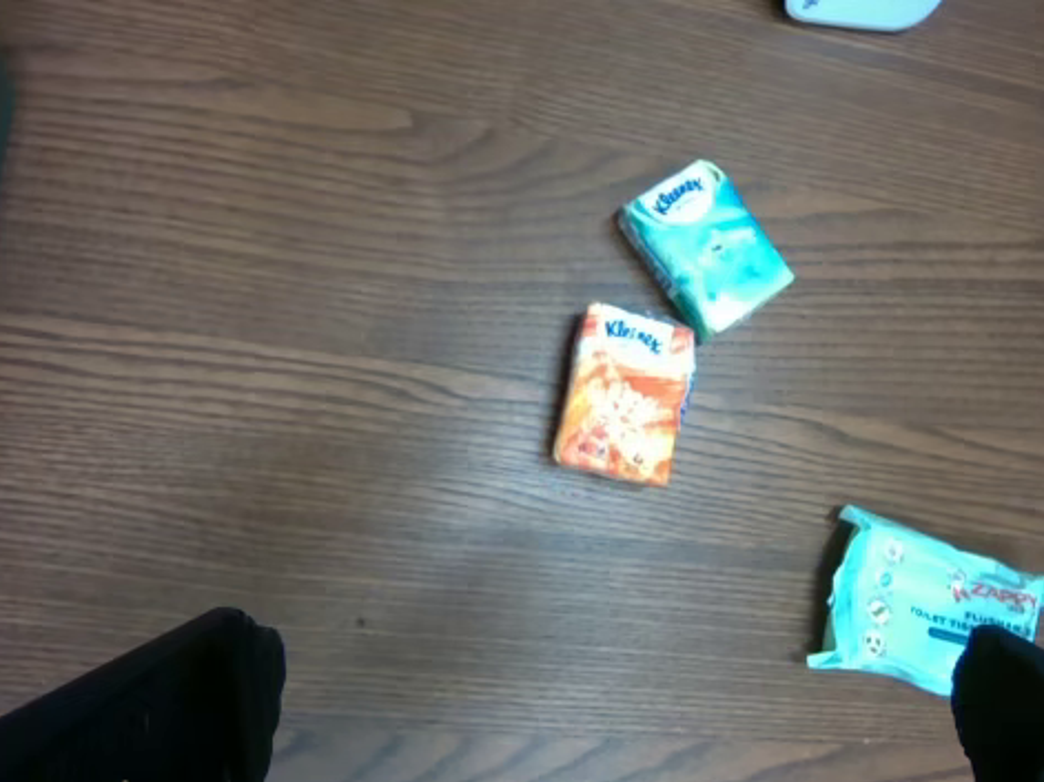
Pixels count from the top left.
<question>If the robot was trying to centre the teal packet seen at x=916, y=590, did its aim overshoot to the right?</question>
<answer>no</answer>
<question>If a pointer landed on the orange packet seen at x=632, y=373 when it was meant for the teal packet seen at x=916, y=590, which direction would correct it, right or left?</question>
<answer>right</answer>
